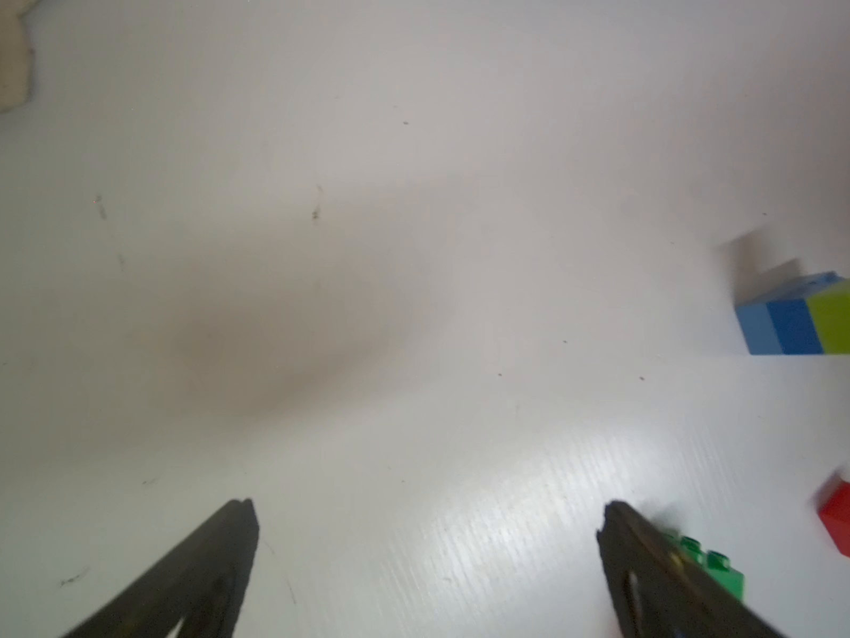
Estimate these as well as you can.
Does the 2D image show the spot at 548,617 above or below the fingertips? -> below
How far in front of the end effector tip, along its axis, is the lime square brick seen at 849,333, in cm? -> about 9.8 centimetres
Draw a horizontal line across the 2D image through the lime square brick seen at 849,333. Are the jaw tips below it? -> yes
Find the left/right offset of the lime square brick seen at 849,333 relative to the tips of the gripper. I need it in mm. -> 219 millimetres to the right
